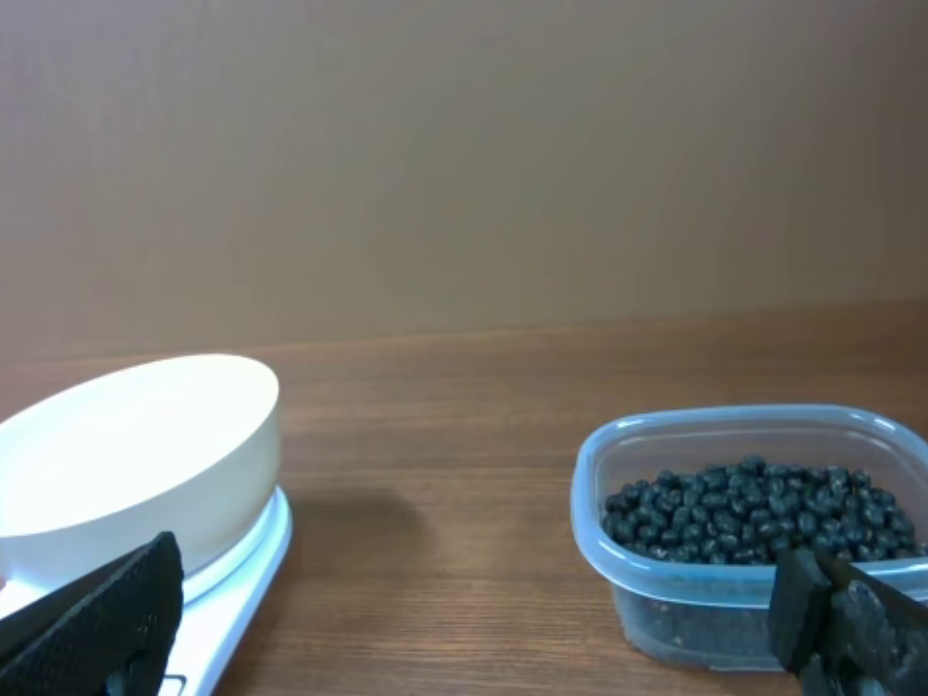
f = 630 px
With respect to the gripper tips, the lateral displacement of the white scale at (225, 586) is 13.7 cm to the left.
Projected onto the approach axis, the distance from the fingertips to the white scale at (225, 586) comes to 17.1 cm.
